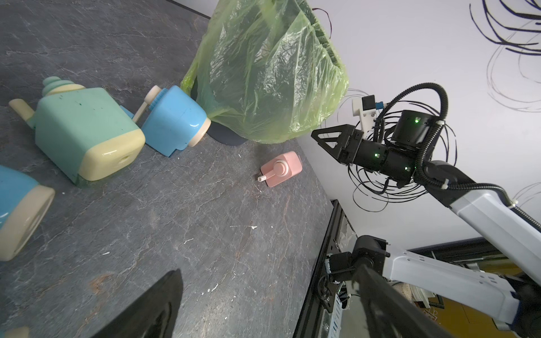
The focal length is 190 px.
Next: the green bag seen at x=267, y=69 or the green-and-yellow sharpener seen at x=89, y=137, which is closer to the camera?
green-and-yellow sharpener
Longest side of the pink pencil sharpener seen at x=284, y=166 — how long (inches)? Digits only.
4.3
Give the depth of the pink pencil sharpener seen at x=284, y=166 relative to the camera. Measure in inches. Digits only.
16.3
